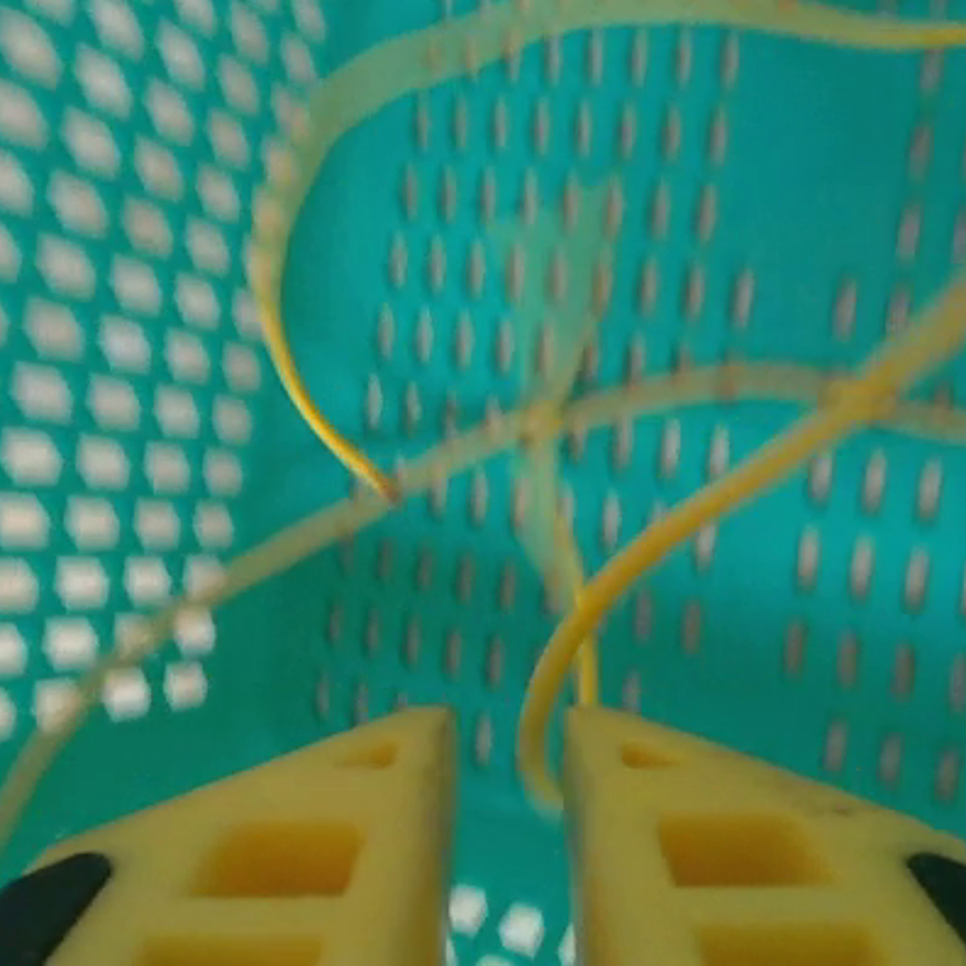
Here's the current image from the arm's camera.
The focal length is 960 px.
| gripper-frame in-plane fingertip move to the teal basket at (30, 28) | Left 7 cm / up 6 cm. |
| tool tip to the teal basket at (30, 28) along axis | 9 cm. |
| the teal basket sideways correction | Left 7 cm. |
